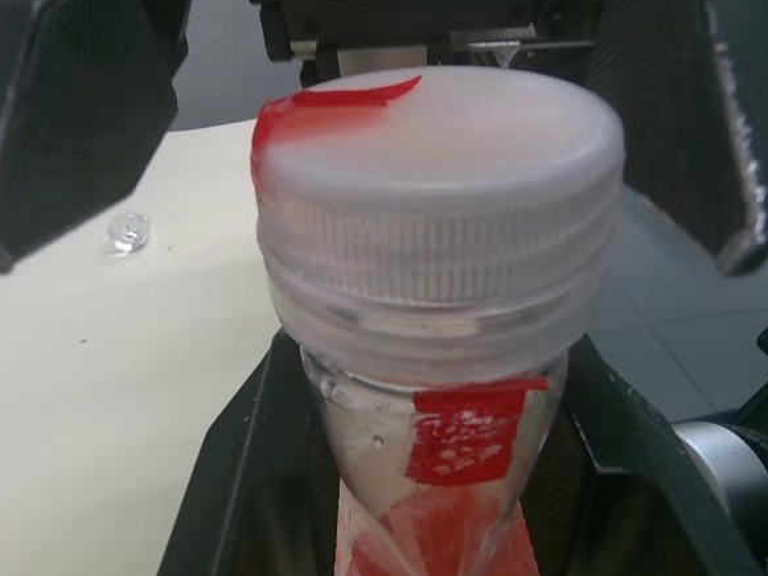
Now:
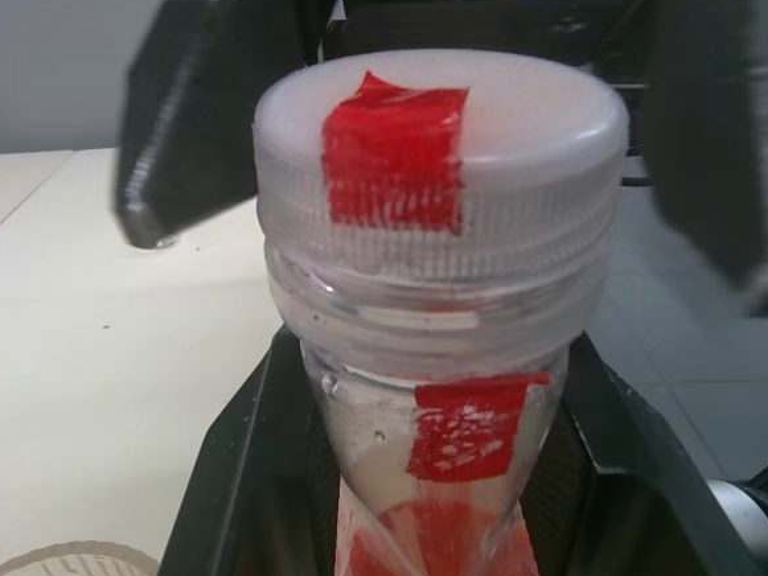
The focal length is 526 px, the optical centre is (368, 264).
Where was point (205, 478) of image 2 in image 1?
on the gripper
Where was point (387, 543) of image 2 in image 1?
on the gripper
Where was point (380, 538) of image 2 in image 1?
on the gripper
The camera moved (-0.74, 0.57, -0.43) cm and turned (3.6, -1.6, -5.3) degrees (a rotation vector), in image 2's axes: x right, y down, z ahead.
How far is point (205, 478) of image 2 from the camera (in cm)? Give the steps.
Match in image 1: it moves with the camera, so can't triangulate
Depth by eye ≈ 5.7 cm
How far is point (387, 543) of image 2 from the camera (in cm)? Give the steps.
Match in image 1: it moves with the camera, so can't triangulate
Depth by eye ≈ 6.8 cm
